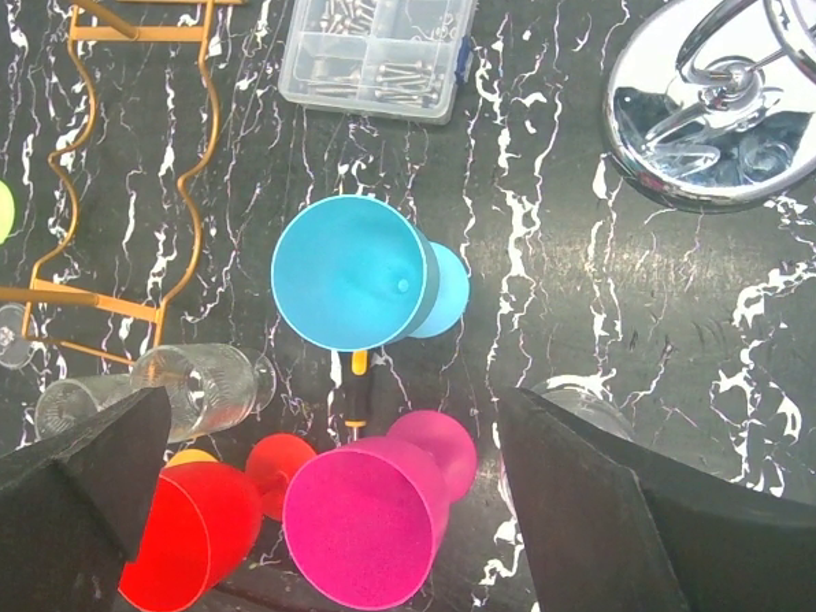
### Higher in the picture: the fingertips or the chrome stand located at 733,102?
The chrome stand located at 733,102 is higher in the picture.

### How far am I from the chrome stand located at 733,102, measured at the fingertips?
37.3 centimetres, roughly.

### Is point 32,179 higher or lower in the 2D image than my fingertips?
In the 2D image, point 32,179 appears higher than the fingertips.

